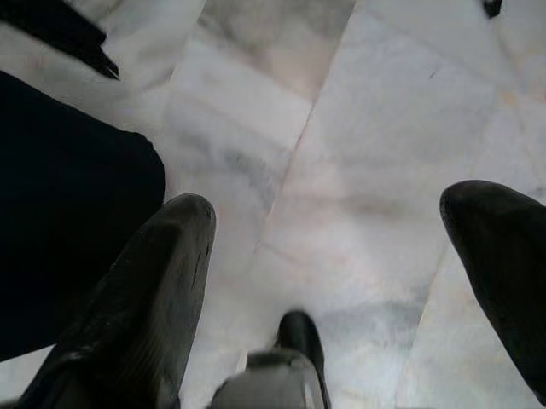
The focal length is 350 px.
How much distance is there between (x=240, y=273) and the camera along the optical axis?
62.4 centimetres

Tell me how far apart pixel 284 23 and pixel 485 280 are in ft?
2.383

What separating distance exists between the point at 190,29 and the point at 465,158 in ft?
1.973

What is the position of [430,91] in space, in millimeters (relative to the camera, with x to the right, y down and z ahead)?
(293, -209, 650)

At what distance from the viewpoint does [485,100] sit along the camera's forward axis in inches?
25.16

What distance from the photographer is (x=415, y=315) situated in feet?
1.949

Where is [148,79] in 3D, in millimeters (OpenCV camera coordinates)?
(-263, -254, 714)

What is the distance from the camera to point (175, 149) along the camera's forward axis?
2.224 ft

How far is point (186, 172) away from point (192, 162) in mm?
23

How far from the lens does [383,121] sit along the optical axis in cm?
64.9

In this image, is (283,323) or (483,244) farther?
(283,323)

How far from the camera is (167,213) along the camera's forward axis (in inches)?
3.19

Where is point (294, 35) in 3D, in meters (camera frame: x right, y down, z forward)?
(0.040, -0.336, 0.693)

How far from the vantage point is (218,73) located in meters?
0.697

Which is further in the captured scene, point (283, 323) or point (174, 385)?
point (283, 323)

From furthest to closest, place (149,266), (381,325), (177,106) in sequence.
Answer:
1. (177,106)
2. (381,325)
3. (149,266)

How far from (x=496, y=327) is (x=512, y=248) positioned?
0.90 inches

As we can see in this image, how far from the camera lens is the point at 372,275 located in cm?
60.9

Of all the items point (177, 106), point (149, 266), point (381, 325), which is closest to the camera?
point (149, 266)

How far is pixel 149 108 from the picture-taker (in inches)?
27.59

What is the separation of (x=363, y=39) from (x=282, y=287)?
50.2 cm

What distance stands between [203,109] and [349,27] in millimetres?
332

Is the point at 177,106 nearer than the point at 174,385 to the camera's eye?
No
